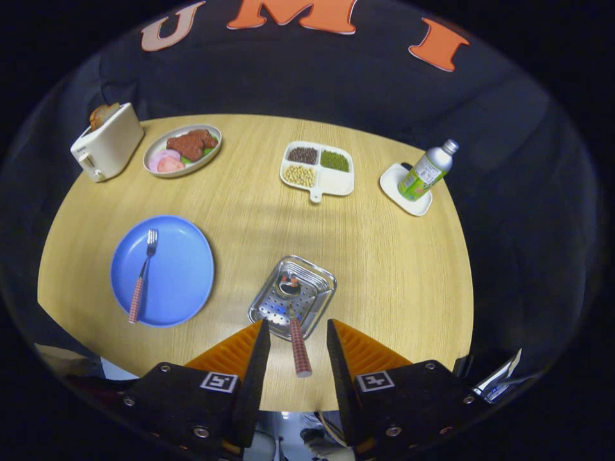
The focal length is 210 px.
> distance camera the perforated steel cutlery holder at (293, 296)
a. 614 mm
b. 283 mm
b
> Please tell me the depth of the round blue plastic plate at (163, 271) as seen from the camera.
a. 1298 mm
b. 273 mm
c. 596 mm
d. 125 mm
b
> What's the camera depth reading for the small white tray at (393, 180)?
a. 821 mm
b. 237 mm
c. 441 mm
c
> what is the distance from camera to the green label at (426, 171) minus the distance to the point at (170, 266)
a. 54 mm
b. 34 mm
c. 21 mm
a
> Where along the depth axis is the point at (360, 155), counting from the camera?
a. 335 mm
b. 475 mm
b
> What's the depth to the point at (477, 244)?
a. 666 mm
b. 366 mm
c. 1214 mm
a
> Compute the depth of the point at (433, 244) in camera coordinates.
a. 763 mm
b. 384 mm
b
